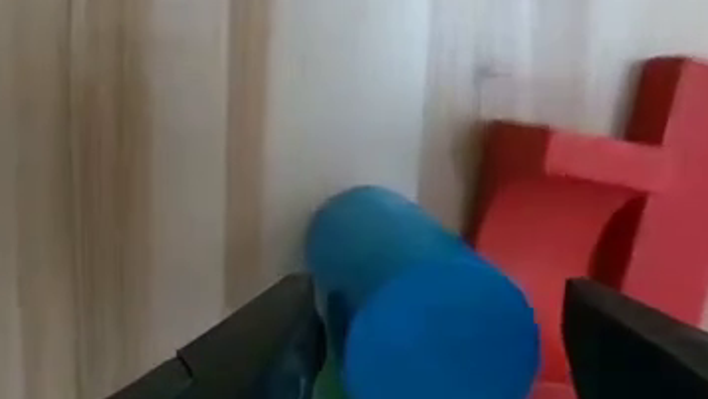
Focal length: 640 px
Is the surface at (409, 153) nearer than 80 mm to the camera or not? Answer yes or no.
No.
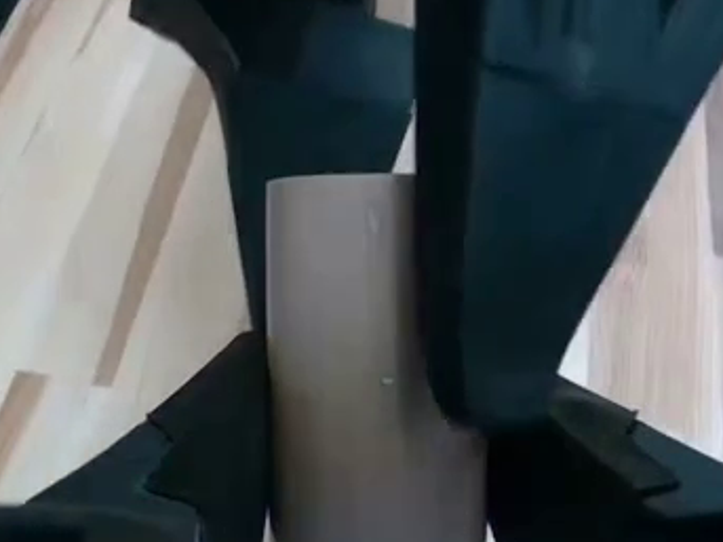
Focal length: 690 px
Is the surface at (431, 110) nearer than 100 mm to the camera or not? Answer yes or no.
Yes.
